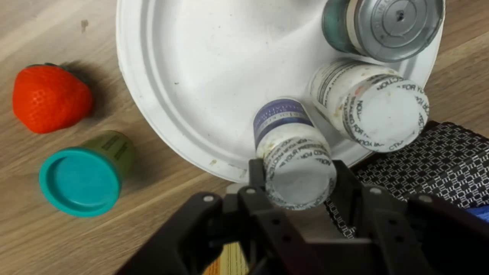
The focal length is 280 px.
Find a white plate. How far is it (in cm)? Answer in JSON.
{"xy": [213, 76], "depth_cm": 21.4}
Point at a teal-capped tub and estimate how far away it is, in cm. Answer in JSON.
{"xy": [80, 181], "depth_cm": 19.0}
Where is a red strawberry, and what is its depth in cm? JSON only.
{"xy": [52, 97], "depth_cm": 17.8}
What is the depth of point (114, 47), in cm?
20.6
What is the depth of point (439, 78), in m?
0.222
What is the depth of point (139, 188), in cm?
25.1
